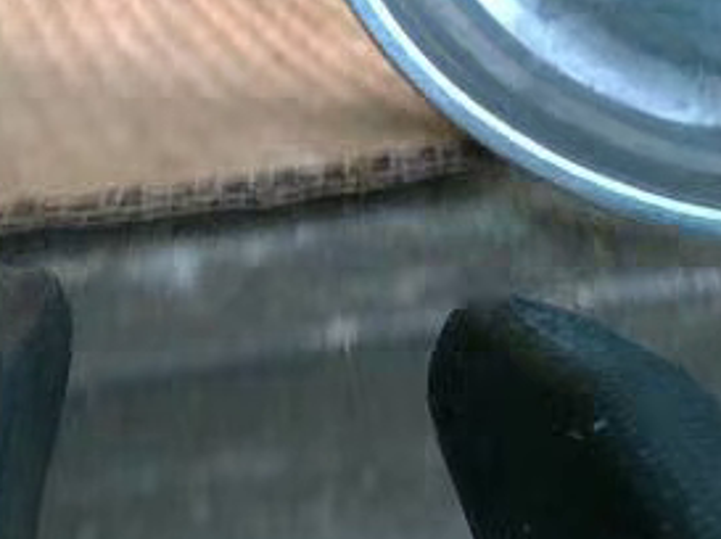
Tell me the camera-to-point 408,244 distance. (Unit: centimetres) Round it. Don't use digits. eighteen centimetres
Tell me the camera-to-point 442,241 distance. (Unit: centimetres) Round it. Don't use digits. eighteen centimetres
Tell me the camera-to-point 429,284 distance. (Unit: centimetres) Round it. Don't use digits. seventeen centimetres
